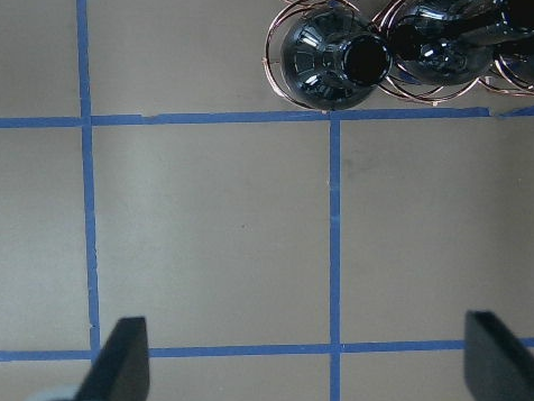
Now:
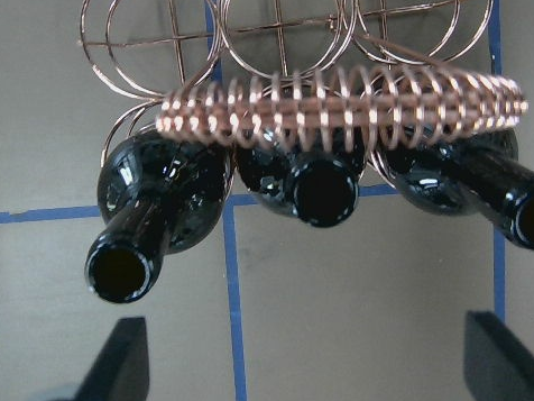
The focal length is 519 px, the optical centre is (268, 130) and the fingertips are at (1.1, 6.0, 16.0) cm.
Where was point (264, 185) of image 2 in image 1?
[422, 53]
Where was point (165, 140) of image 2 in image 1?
[337, 11]
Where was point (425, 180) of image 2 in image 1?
out of view
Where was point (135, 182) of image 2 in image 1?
[321, 42]
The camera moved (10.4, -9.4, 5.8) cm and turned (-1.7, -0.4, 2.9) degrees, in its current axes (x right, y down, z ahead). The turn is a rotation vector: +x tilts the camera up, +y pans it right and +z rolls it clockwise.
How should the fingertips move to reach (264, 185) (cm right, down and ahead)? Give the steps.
In image 1: (422, 53)
Lens distortion: small
Without the rotation = (422, 53) rotated by (1.7, 0.4, -2.9) degrees = (422, 29)
Shift in x = 422 - 264 = 158 px
Pixels from centre = 422 - 268 = 154 px
Depth = (focal length * move right - pixels from centre * move ahead) / shift = (519 * 10.4 - 154 * 5.8) / 158 = (5397.6 - 893.2) / 158 = 4504.4 / 158 = 28.5 cm
Right of the camera = (x - centre x) * depth / focal length = (264 - 268) * 28.5 / 519 = -0.2 cm
Down from the camera = (y - centre y) * depth / focal length = (185 - 130) * 28.5 / 519 = 3.0 cm
Offset = (right, down, depth) - fingertips = (-0.2, 3.0, 28.5) - (1.1, 6.0, 16.0) = (-1.3, -3.0, 12.5) cm
If I closed now, would that point be between the fingertips? no
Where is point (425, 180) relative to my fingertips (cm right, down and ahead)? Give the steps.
In image 1: out of view, so can't triangulate
Depth ≈ 28.5 cm
Right of the camera = (x - centre x) * depth / focal length = (425 - 268) * 28.5 / 519 = 8.6 cm
Down from the camera = (y - centre y) * depth / focal length = (180 - 130) * 28.5 / 519 = 2.7 cm
Offset = (right, down, depth) - fingertips = (8.6, 2.7, 28.5) - (1.1, 6.0, 16.0) = (7.5, -3.3, 12.5) cm
If I closed now, would that point be between the fingertips? no
